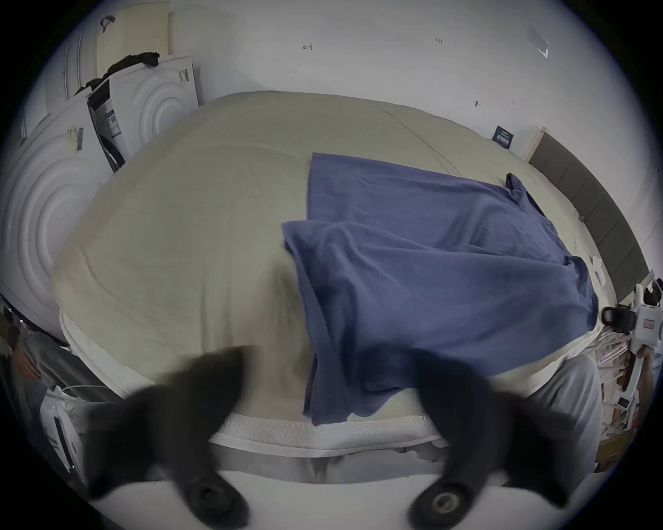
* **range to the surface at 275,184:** 23.3 centimetres
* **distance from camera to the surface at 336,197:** 22.3 centimetres
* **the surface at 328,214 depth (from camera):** 20.8 centimetres
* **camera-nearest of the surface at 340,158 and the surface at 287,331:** the surface at 287,331
